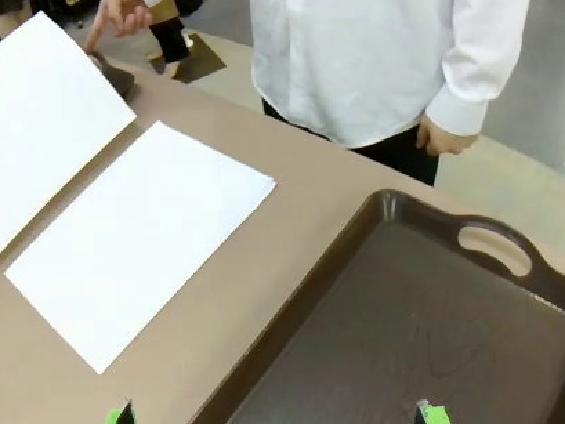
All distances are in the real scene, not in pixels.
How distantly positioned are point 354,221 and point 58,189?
1.376ft

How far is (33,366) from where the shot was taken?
0.540 metres

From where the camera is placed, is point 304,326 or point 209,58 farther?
point 209,58

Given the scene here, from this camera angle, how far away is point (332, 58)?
640mm

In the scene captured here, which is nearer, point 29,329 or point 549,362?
point 549,362

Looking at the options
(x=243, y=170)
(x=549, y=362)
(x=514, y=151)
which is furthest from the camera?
(x=514, y=151)

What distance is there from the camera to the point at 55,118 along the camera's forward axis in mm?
645

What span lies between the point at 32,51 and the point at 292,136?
0.371 metres

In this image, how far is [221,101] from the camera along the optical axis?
0.724 meters

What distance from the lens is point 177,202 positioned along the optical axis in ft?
2.061

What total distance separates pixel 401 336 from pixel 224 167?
12.48 inches

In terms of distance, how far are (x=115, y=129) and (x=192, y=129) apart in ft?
0.393

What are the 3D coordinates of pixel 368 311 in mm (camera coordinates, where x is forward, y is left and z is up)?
(477, -84, -95)

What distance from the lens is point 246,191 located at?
0.610m

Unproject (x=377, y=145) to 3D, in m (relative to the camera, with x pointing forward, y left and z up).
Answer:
(0.748, -0.143, 0.101)

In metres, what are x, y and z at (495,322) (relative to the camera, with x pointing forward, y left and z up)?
(0.435, -0.200, -0.099)

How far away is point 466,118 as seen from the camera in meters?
0.593

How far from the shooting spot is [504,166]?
160.4 cm

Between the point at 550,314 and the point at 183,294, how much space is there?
15.11 inches

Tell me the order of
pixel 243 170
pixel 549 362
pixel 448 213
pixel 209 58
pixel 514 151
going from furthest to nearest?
pixel 209 58, pixel 514 151, pixel 243 170, pixel 448 213, pixel 549 362

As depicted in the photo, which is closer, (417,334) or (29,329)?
(417,334)

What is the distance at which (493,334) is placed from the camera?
1.406ft

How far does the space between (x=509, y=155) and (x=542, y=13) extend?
39.59 inches
